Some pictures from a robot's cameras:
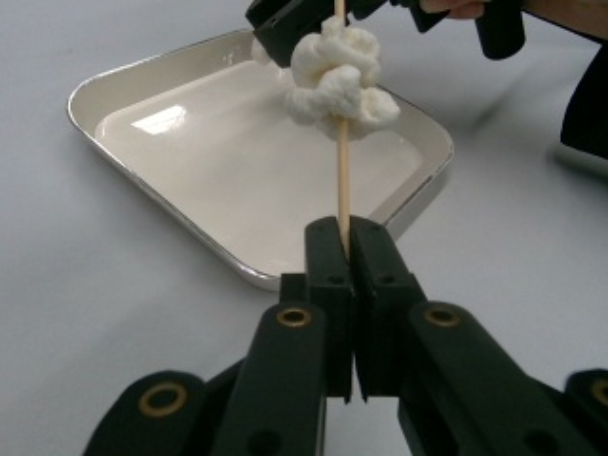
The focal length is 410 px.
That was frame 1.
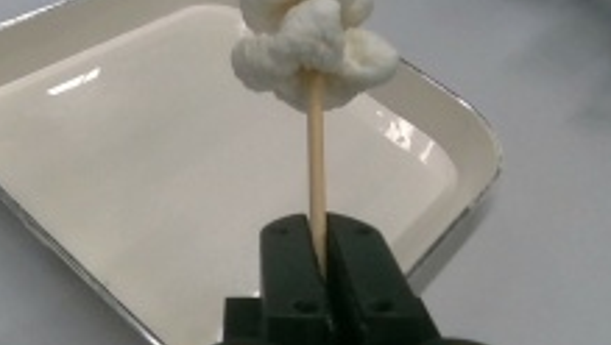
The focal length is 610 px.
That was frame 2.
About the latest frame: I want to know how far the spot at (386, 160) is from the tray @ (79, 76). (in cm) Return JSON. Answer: {"estimate_cm": 11.4}
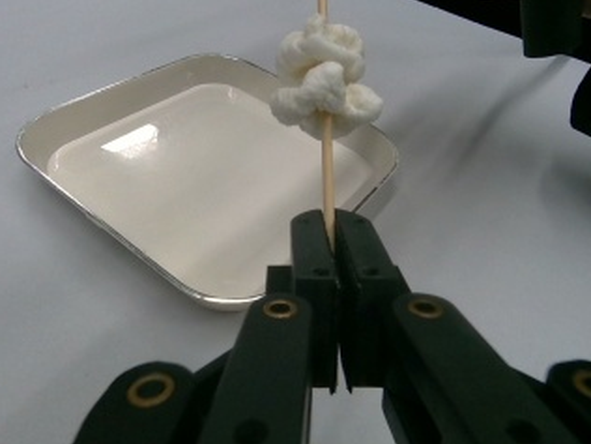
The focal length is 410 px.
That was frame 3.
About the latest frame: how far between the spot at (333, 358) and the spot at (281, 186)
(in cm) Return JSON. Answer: {"estimate_cm": 14.3}
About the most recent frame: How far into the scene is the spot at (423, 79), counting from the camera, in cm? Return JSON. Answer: {"estimate_cm": 33.7}
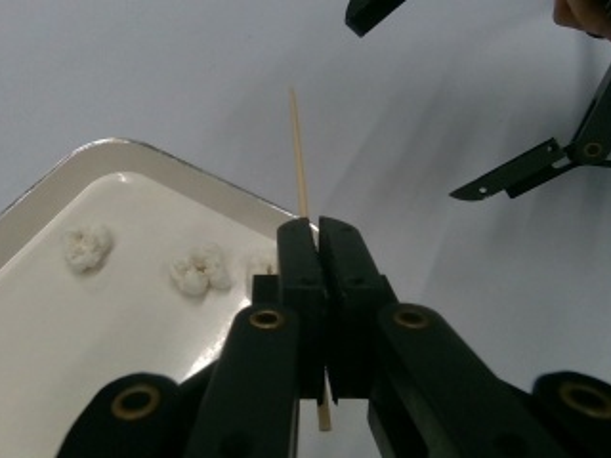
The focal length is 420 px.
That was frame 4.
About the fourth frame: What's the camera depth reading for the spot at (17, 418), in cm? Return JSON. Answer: {"estimate_cm": 15.0}
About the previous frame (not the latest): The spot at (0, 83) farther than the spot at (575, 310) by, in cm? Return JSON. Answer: {"estimate_cm": 4.3}
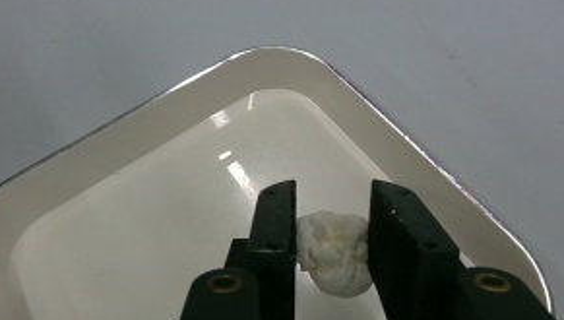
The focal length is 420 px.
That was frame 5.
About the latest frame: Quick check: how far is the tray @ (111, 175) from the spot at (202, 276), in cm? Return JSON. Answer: {"estimate_cm": 11.3}
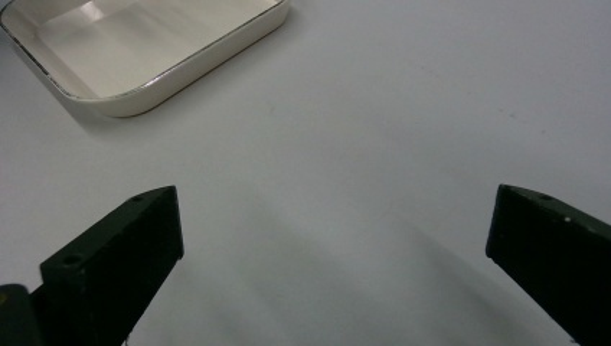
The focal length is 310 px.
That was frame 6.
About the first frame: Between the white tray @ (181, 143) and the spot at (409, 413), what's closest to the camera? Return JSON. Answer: {"estimate": "spot at (409, 413)"}
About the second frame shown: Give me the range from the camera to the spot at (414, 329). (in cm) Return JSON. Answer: {"estimate_cm": 7.5}
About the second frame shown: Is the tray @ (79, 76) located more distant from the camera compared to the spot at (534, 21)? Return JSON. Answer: {"estimate": false}
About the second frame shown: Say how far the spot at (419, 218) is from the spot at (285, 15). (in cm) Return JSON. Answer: {"estimate_cm": 10.2}
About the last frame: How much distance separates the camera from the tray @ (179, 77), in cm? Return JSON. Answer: {"estimate_cm": 16.1}
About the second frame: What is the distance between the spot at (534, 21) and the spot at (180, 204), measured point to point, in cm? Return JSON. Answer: {"estimate_cm": 23.3}
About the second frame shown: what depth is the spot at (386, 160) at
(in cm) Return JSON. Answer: {"estimate_cm": 22.5}
